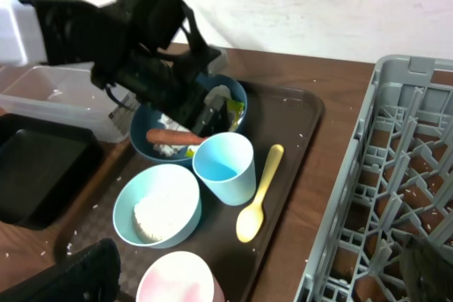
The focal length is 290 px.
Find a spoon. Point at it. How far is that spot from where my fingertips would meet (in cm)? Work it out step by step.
Where the fingertips would meet: at (253, 262), depth ≈ 9.5 cm
Spoon: at (252, 215), depth ≈ 38.4 cm
Forward = object depth - fingertip depth = 38.4 - 9.5 = 28.9 cm
Right of the fingertips ≈ -0.3 cm
Down from the fingertips ≈ 4.3 cm
Distance = sqrt(forward^2 + right^2 + down^2) = sqrt(28.9^2 + (-0.3)^2 + 4.3^2) = 29.2 cm
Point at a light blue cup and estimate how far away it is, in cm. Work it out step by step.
Location: (222, 159)
Edge pixels: (206, 140), (254, 192)
Size in pixels = sqrt((254 - 206)^2 + (192 - 140)^2) = 71 px
True size ≈ 9.5 cm
Depth = focal length * true size / size in pixels = 290 * 9.5 / 71 = 38.8 cm
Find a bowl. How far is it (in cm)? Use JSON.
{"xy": [165, 180], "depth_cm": 41.2}
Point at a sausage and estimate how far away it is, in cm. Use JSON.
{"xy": [160, 136], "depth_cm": 46.8}
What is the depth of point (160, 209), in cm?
41.1
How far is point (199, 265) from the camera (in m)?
0.291
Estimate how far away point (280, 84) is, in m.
0.547
